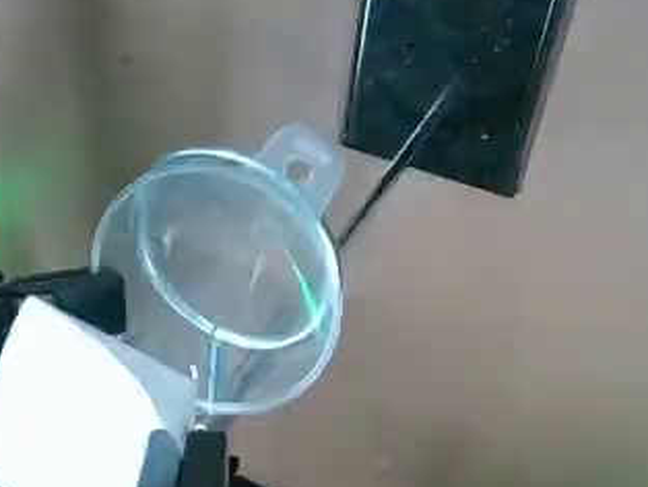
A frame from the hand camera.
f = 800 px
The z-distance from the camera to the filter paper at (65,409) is 16.9 cm.
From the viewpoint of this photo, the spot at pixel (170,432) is 15.3 cm away.
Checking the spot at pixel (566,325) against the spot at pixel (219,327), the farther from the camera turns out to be the spot at pixel (566,325).
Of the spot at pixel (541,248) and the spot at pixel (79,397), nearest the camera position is the spot at pixel (79,397).
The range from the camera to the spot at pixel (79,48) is 67.6 cm.
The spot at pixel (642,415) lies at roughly 65.2 cm from the camera.
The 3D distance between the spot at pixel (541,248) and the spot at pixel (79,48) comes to 41.7 cm.
